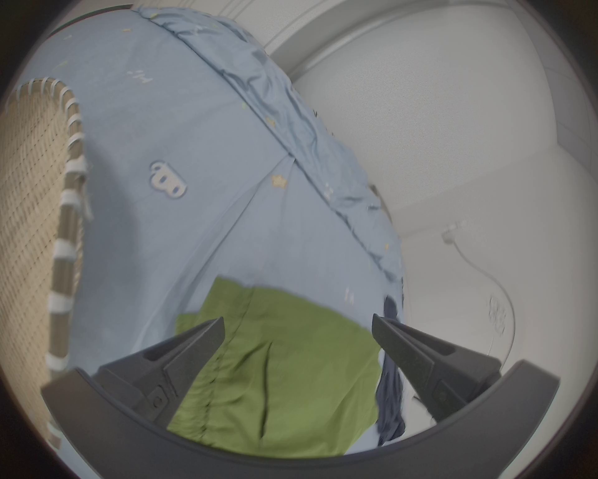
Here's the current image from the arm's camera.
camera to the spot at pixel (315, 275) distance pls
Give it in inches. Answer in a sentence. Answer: In camera coordinates, the spot at pixel (315, 275) has a depth of 11.3 inches.
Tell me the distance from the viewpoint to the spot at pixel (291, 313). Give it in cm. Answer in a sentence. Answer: The z-distance from the camera to the spot at pixel (291, 313) is 20.8 centimetres.
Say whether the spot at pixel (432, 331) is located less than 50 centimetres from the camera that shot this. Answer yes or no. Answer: No
